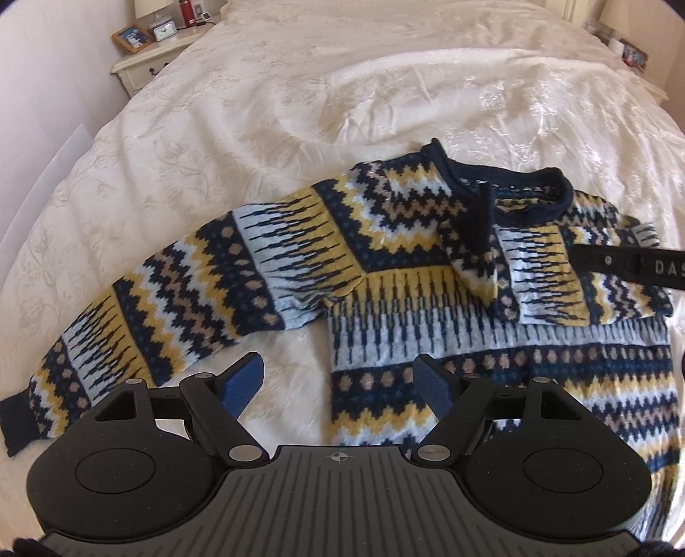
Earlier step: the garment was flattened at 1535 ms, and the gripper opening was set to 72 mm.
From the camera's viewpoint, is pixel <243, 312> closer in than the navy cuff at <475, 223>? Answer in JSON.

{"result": true}

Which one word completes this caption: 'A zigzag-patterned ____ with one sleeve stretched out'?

Sweater

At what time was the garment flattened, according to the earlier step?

At 1535 ms

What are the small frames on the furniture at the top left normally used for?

Displaying photos

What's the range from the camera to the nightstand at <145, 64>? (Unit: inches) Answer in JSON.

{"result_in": 40.0}

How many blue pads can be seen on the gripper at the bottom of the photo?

There are two blue pads.

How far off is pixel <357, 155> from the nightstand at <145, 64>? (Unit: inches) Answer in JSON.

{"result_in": 57.7}

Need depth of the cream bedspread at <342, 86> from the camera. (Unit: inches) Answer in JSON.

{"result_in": 18.0}

